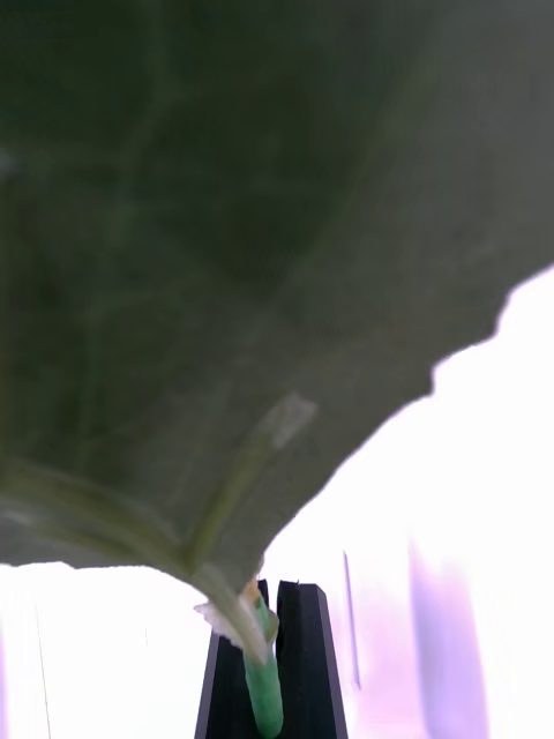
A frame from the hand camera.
Give the depth of pixel (376, 591) relative to the camera. Roughly is fine. Write numbers in words.
Answer: Two hundred thirteen millimetres
What's the depth of pixel (484, 666) in this frame? Roughly is fine. Write numbers in words.
Answer: Two hundred fifty millimetres
Estimate the real-world distance between pixel (376, 591) and pixel (484, 666). Roughly is fine. Write numbers in words.
Answer: One hundred millimetres
